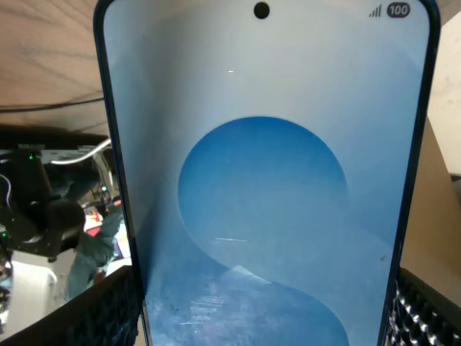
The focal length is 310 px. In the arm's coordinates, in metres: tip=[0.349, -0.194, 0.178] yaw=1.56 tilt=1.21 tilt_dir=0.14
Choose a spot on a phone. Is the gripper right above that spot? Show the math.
Phone: at (265, 163)
Going straight down, the gripper lands at: (264, 283)
Offset right in the picture ≈ 0.015 m
Offset up in the picture ≈ 0.015 m
Picture right, in the arm's axes = (cos(yaw), sin(yaw)) = (cos(1.56), sin(1.56)) = (0.011, 1.000)
Picture up, in the arm's axes = (-sin(yaw), cos(yaw)) = (-1.000, 0.011)
Move = offset right * picture right + offset up * picture up = 0.015 * (0.011, 1.000) + 0.015 * (-1.000, 0.011) = (-0.015, 0.015) m
Goal = tip + move = (0.349, -0.194) + (-0.015, 0.015) = (0.334, -0.179) m
Distance to move = sqrt((-0.015)^2 + 0.015^2) = 0.021 m
Lined up (within 0.02 m)? 0.021 >= 0.02, so no
